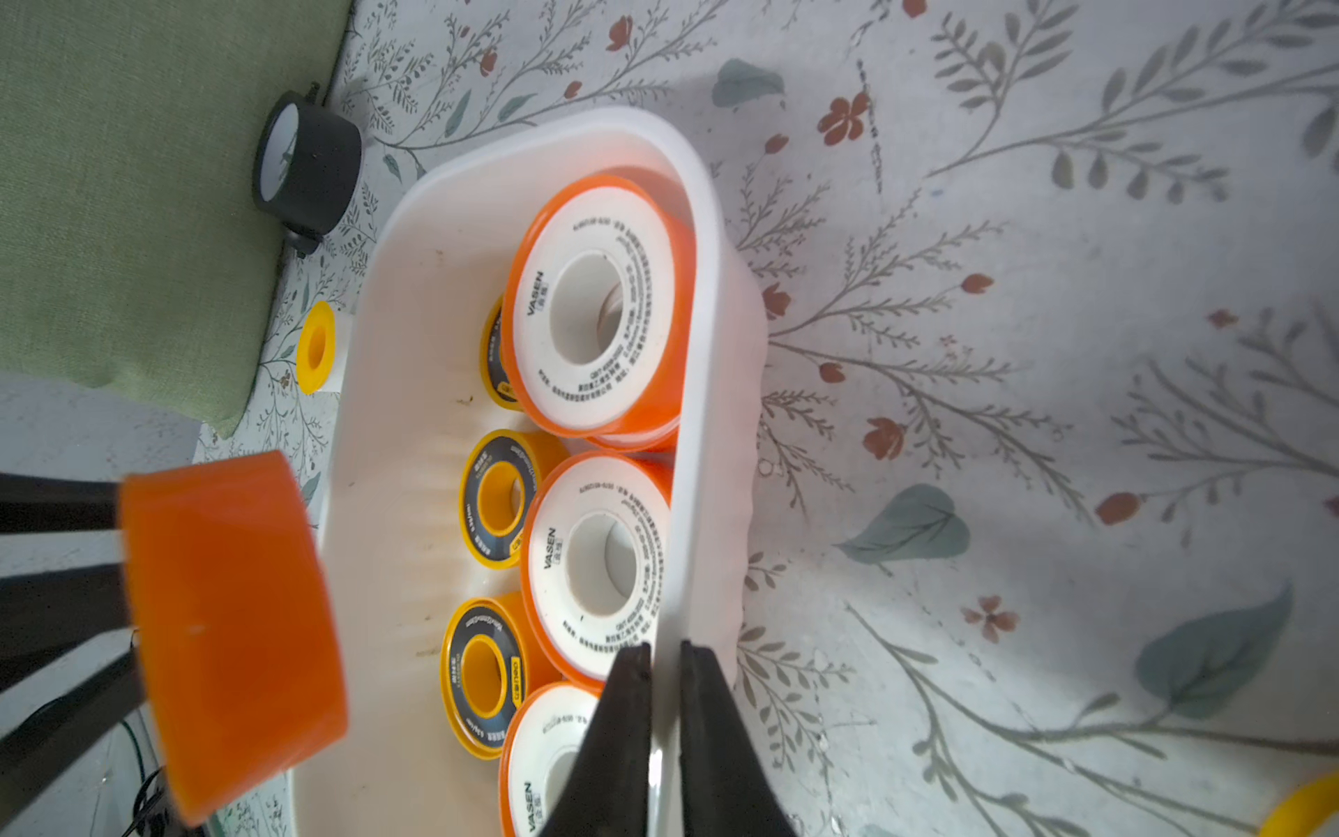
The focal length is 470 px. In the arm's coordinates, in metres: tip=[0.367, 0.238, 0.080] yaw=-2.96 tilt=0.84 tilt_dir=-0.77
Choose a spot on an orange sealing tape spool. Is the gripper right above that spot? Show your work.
Orange sealing tape spool: at (597, 300)
Going straight down, the gripper lands at: (666, 676)
Gap right in the picture ≈ -0.042 m
Gap up in the picture ≈ 0.093 m
Picture right, in the arm's axes = (cos(yaw), sin(yaw)) = (cos(-2.96), sin(-2.96)) = (-0.984, -0.181)
Picture up, in the arm's axes = (-sin(yaw), cos(yaw)) = (0.181, -0.984)
Move = gap right × picture right + gap up × picture up = -0.042 × (-0.984, -0.181) + 0.093 × (0.181, -0.984) = (0.058, -0.084) m
Goal = tip + move = (0.367, 0.238) + (0.058, -0.084) = (0.425, 0.154) m
Length of the move = √(0.058² + (-0.084)²) = 0.102 m
Lined up (within 0.02 m)? 0.102 ≥ 0.02, so no
